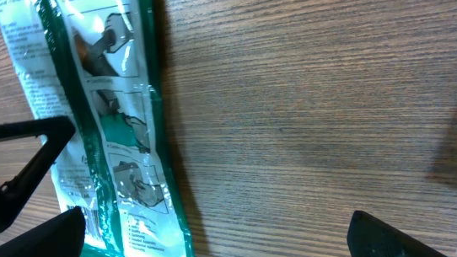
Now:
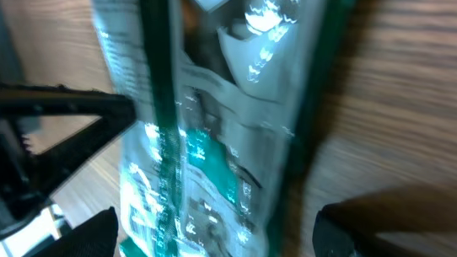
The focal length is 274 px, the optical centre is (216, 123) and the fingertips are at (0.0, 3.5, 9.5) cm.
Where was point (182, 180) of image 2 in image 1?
[105, 158]
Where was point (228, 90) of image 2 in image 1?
[115, 80]
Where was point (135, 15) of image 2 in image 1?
[49, 56]
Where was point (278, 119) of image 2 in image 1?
[140, 82]
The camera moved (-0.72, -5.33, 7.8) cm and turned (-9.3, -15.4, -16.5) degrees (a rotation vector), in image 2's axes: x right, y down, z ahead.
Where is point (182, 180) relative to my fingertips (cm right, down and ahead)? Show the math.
Match in image 1: (105, 158)
Lens distortion: small
Corrected for the turn = (105, 158) rotated by (9.3, 15.4, 16.5) degrees = (184, 92)
Disparity in y = 92 − 180 = -88 px
Pixels from centre = 92 − 123 = -31 px
Depth = (focal length × move down − pixels from centre × move ahead) / disparity = (274 × (-5.33) − (-31) × 7.8) / (-88) = (-1460.42 − (-241.8)) / (-88) = -1218.62 / (-88) = 13.8 cm
Right of the camera = (x − centre x) × depth / focal length = (182 − 216) × 13.8 / 274 = -1.7 cm
Down from the camera = (y − centre y) × depth / focal length = (180 − 123) × 13.8 / 274 = 2.9 cm
From the fingertips = (right, down, depth) − fingertips = (-1.7, 2.9, 13.8) − (0.0, 3.5, 9.5) = (-1.7, -0.6, 4.3) cm
Between the fingers? no
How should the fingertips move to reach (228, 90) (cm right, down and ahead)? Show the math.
Match in image 1: (115, 80)
Lens distortion: small
Corrected for the turn = (115, 80) rotated by (9.3, 15.4, 16.5) degrees = (212, 20)
Disparity in y = 20 − 90 = -70 px
Pixels from centre = 20 − 123 = -103 px
Depth = (focal length × move down − pixels from centre × move ahead) / disparity = (274 × (-5.33) − (-103) × 7.8) / (-70) = (-1460.42 − (-803.4)) / (-70) = -657.02 / (-70) = 9.4 cm
Right of the camera = (x − centre x) × depth / focal length = (228 − 216) × 9.4 / 274 = 0.4 cm
Down from the camera = (y − centre y) × depth / focal length = (90 − 123) × 9.4 / 274 = -1.1 cm
From the fingertips = (right, down, depth) − fingertips = (0.4, -1.1, 9.4) − (0.0, 3.5, 9.5) = (0.4, -4.6, -0.1) cm
Between the fingers? no
